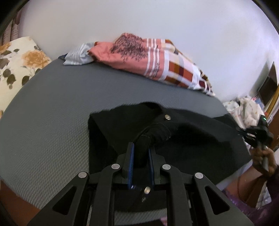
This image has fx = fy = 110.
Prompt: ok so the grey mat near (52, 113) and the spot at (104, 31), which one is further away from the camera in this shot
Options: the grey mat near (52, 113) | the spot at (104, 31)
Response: the spot at (104, 31)

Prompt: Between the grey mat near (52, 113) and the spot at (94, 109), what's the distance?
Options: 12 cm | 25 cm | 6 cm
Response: 12 cm

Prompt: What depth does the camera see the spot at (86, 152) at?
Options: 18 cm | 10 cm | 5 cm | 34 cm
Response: 18 cm

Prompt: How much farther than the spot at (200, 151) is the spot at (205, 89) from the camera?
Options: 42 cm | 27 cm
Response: 42 cm

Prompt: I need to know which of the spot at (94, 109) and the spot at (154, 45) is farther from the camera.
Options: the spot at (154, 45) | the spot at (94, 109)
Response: the spot at (154, 45)

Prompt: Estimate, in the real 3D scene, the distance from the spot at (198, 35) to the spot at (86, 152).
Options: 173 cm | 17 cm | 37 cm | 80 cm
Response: 80 cm

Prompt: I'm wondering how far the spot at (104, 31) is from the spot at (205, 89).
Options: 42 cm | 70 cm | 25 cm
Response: 70 cm

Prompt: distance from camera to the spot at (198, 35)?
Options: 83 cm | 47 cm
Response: 47 cm

